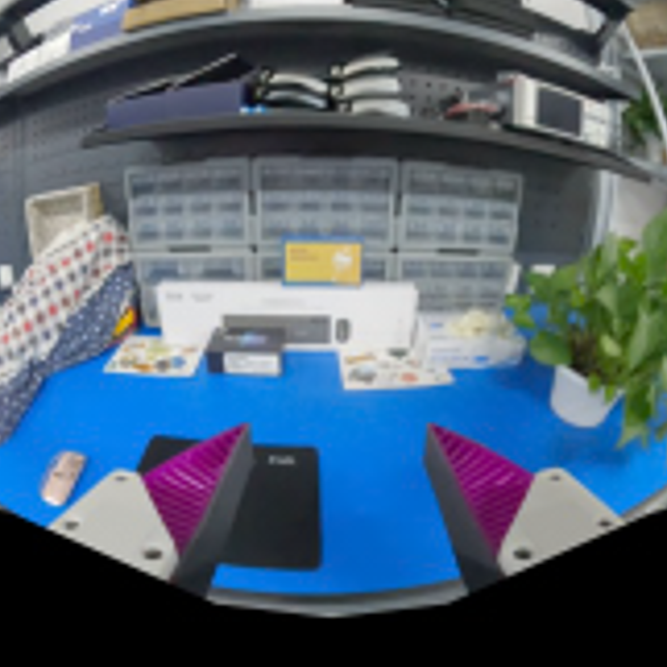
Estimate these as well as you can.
In camera coordinates, the surface at column 640, row 316 has a depth of 33.3 cm.
The range from the camera to the surface at column 142, row 449 is 48.4 cm.
Out of the surface at column 254, row 565 and the surface at column 374, row 428, closest to the camera is the surface at column 254, row 565.
Between the surface at column 370, row 449 and the surface at column 72, row 358, the object deeper in the scene is the surface at column 72, row 358.
